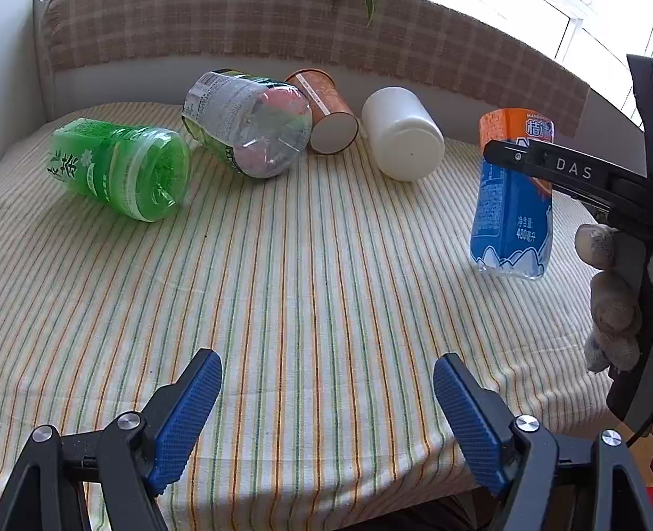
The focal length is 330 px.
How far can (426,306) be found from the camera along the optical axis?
207mm

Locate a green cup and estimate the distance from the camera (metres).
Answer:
(124, 167), 0.167 metres

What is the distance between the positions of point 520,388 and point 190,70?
49.2 centimetres

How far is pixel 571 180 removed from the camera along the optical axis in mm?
126

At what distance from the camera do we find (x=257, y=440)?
13.1 cm

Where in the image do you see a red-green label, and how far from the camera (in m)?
(249, 124), 0.213 m

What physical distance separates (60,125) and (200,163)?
256 mm

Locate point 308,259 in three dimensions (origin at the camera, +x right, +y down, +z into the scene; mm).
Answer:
(-12, -4, 214)

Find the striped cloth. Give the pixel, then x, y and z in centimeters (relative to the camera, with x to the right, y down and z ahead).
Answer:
(302, 273), at (-1.5, 0.5, 20.5)

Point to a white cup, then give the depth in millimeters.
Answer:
(403, 132), 265 millimeters

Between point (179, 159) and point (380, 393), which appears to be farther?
point (179, 159)

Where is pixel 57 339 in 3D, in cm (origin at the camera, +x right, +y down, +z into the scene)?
(-15.0, 4.1, 13.4)

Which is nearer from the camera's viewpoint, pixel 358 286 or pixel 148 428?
pixel 148 428

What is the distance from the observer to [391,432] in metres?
0.145

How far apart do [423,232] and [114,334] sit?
0.234 m

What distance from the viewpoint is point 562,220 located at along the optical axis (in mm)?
352

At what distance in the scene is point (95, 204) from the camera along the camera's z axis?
20.8cm

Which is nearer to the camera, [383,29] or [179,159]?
[179,159]

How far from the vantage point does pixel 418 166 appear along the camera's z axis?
293 mm

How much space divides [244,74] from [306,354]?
21.9cm

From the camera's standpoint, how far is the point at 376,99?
308mm

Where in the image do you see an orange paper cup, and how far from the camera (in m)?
(324, 111), 0.276 m
